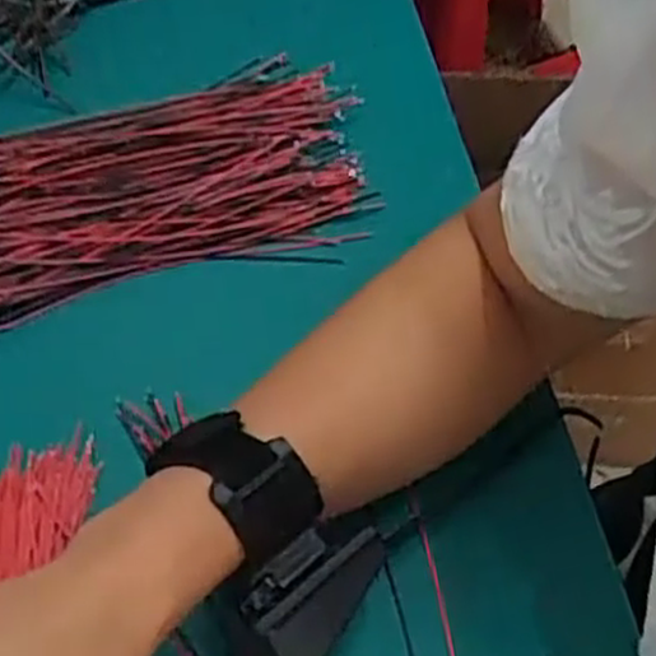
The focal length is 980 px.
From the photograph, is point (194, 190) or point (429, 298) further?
point (194, 190)

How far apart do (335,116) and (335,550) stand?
0.279 m

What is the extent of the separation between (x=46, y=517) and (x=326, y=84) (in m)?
0.297

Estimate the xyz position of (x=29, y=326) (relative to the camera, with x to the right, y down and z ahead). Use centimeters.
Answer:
(-15.0, -0.1, 49.5)

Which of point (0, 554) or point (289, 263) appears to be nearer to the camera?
point (0, 554)

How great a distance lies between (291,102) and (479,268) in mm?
216

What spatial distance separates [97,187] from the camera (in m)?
0.528

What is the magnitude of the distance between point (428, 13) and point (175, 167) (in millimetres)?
830

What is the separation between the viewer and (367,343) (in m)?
0.384

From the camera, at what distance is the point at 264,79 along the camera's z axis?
22.93 inches

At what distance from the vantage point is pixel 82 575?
30.6 cm

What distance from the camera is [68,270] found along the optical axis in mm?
497

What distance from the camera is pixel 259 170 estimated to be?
1.762 feet

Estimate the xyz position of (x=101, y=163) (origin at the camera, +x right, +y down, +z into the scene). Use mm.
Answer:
(-123, -89, 537)

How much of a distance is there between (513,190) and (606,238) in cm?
5.8

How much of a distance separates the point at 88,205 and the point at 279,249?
0.103 m

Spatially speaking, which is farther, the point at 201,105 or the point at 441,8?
the point at 441,8

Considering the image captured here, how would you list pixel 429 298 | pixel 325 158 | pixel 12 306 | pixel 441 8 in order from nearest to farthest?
pixel 429 298
pixel 12 306
pixel 325 158
pixel 441 8

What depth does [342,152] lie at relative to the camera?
0.547 m

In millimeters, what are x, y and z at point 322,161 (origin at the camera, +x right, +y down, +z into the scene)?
(-3, -91, 541)

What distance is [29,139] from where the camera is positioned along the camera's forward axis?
1.767ft

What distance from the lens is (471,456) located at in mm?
414

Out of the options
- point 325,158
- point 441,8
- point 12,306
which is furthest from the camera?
point 441,8
